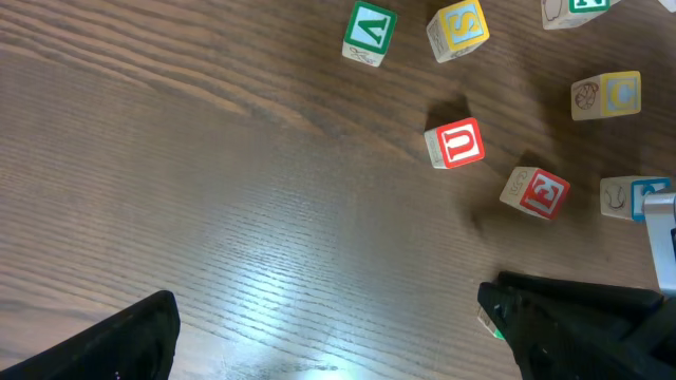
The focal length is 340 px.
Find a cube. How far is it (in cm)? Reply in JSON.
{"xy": [458, 33], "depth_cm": 23.5}
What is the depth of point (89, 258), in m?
0.269
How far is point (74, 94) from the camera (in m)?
0.259
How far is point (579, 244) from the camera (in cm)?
28.2
